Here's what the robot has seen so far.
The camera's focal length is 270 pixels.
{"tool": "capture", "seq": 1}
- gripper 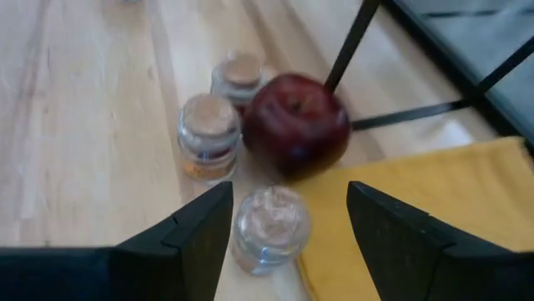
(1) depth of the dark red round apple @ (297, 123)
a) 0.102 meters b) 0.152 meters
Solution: b
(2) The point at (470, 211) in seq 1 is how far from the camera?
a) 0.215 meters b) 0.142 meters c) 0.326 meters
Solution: a
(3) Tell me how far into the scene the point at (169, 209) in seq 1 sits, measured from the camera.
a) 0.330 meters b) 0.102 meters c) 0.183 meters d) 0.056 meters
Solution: c
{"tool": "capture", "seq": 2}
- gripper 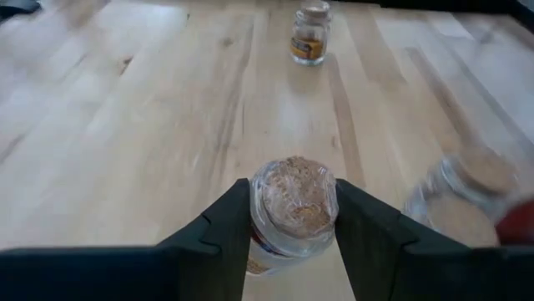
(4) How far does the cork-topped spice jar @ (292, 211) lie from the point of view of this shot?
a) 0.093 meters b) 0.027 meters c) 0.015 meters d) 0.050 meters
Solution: a
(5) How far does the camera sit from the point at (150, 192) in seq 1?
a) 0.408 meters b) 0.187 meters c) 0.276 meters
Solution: b
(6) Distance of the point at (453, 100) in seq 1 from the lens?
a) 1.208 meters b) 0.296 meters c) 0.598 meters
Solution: b
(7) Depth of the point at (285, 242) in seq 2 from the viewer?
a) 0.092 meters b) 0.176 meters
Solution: a
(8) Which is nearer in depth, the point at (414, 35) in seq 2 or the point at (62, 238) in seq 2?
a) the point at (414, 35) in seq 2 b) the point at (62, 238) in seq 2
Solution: b
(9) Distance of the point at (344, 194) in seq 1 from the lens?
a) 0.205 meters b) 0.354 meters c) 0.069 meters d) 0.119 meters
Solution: a
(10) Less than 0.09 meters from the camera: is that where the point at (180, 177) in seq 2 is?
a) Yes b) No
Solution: b
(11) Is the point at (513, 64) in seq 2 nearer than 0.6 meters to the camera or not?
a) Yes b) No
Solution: a
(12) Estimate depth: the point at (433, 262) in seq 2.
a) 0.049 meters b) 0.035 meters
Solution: a
